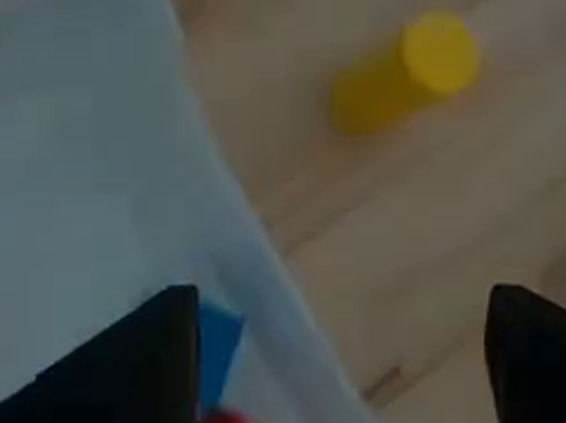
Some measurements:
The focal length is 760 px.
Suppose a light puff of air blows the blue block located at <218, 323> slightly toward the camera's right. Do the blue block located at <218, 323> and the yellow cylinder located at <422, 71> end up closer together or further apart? Closer together
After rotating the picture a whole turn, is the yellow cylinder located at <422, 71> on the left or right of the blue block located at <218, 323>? Right
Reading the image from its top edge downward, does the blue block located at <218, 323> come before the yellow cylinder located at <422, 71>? No
